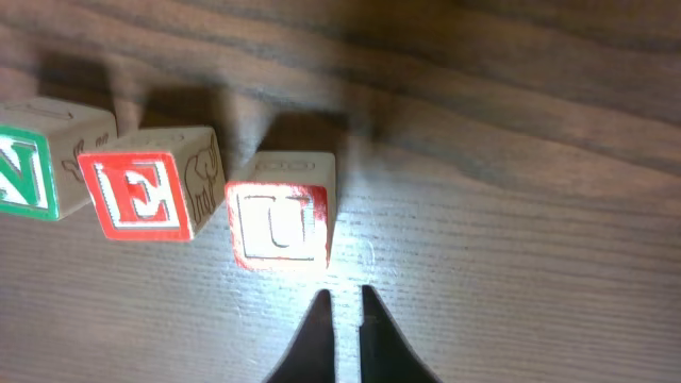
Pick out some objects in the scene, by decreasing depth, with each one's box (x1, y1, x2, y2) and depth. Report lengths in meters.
1. wooden letter block: [79, 127, 225, 240]; 0.101 m
2. wooden letter block: [226, 151, 336, 269]; 0.100 m
3. wooden letter block: [0, 97, 117, 220]; 0.098 m

